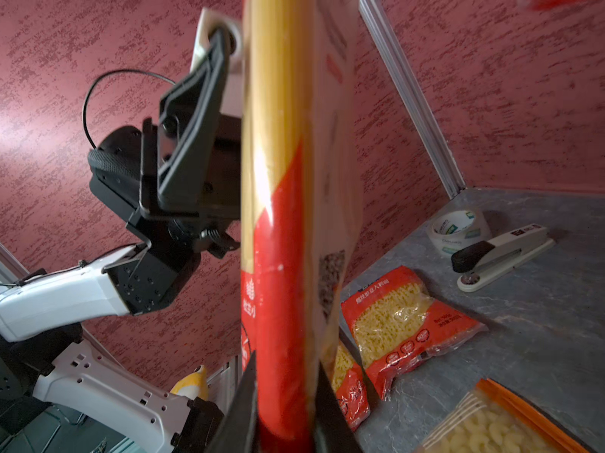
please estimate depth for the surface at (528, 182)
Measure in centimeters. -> roughly 59.9 cm
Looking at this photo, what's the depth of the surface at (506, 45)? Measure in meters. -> roughly 0.465 m
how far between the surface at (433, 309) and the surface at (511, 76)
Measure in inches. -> roughly 16.6 in
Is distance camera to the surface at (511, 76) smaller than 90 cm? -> yes
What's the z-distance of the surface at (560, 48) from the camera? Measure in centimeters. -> roughly 41.3 cm
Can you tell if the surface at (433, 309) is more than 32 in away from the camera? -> no
